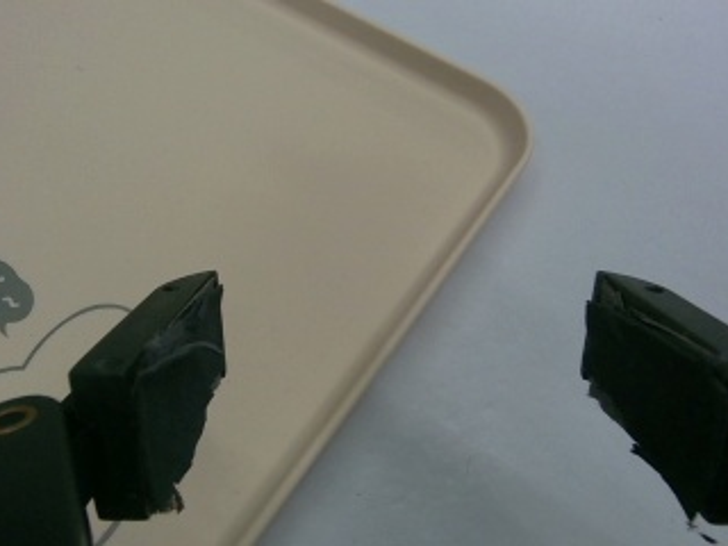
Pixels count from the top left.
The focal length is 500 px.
Operator: Give the 3D distance separating the point at (162, 128) and the point at (319, 174). Give it in inches. Just the number.
Robot: 2.6
Operator: Which one's further back, the point at (233, 39) or the point at (476, 362)?
Robot: point at (233, 39)
Operator: The point at (162, 128) or the point at (326, 431), which one's closer?
Robot: point at (326, 431)
